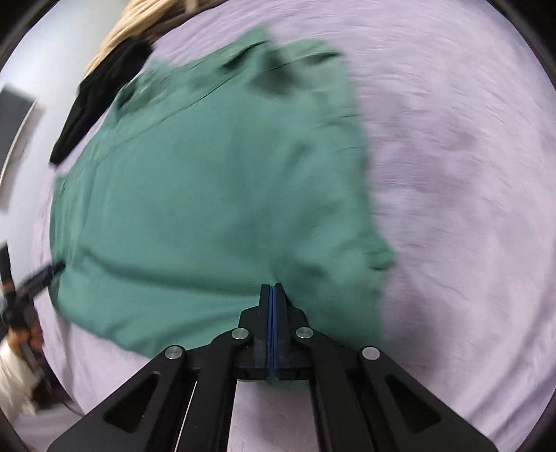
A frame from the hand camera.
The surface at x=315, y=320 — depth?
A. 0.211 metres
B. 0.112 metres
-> B.
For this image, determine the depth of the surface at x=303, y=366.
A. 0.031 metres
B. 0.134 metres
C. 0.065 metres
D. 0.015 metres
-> C.
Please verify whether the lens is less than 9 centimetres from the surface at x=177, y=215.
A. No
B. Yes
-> A.
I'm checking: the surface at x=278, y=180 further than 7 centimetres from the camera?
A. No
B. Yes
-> B.
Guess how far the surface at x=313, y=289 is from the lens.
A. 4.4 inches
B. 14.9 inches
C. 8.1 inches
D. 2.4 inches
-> A.
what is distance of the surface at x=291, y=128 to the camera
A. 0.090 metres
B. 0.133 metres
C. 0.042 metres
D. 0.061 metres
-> B.
